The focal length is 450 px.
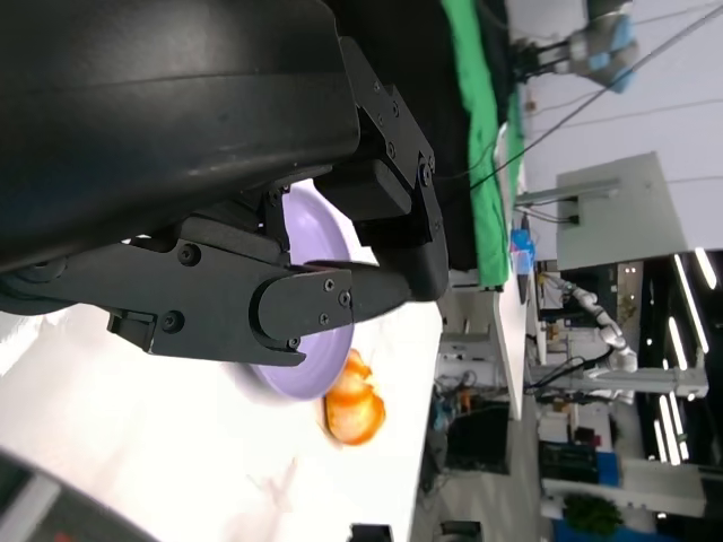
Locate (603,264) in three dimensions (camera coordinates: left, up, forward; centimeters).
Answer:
(-72.5, 1.9, 136.6)

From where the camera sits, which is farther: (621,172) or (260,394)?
(621,172)

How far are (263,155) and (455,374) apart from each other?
8.411 feet

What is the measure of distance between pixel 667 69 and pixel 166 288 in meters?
2.23

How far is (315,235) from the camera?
0.49 m

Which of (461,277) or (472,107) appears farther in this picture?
(461,277)

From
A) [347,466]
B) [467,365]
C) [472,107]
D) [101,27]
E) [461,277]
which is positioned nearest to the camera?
[101,27]

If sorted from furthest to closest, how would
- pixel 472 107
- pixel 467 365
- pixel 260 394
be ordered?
1. pixel 467 365
2. pixel 472 107
3. pixel 260 394

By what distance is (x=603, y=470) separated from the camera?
476.2 centimetres

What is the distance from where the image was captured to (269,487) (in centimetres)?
39.9

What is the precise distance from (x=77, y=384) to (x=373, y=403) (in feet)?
1.02

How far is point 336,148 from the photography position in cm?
8.6

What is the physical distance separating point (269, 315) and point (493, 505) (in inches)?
152.71

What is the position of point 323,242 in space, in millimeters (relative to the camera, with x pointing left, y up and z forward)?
(50, 33, 507)

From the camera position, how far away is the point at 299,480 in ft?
1.45

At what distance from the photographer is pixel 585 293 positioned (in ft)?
7.28

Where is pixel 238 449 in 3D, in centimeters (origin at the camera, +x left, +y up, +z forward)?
(10.6, -14.8, 36.9)

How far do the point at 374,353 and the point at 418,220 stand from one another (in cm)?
50.6

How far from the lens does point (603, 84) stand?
4.319ft

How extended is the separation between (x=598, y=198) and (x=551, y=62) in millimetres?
530

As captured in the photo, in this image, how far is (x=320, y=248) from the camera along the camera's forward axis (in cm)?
50.2

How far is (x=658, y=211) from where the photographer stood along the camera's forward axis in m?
1.36

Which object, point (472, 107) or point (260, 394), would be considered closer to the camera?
point (260, 394)
